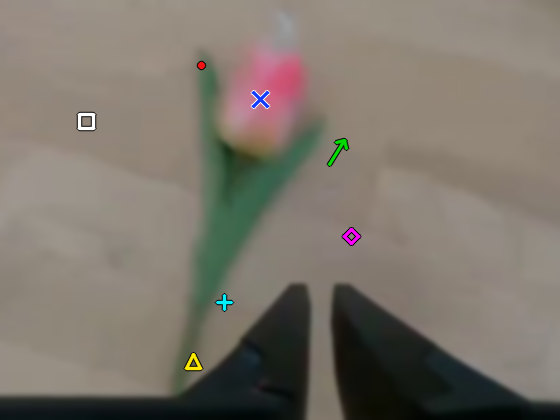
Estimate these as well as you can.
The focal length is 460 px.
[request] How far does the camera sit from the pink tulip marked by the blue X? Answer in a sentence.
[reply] The depth at the pink tulip marked by the blue X is 183 millimetres.
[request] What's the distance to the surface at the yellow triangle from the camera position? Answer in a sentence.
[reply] From the look of it, the surface at the yellow triangle is 207 millimetres from the camera.
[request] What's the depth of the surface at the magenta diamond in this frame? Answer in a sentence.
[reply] In this image, the depth of the surface at the magenta diamond is roughly 212 millimetres.
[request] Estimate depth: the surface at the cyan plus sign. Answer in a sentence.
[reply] The range from the camera to the surface at the cyan plus sign is 210 millimetres.
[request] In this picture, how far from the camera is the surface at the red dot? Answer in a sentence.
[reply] The image puts the surface at the red dot at a depth of 224 millimetres.
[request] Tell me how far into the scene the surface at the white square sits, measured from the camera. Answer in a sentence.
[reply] From the viewpoint of this photo, the surface at the white square is 223 millimetres away.
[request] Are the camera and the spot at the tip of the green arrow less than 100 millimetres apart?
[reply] No.
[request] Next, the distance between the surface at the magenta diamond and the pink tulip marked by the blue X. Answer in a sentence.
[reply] As the crow flies, the surface at the magenta diamond to the pink tulip marked by the blue X is 76 millimetres.
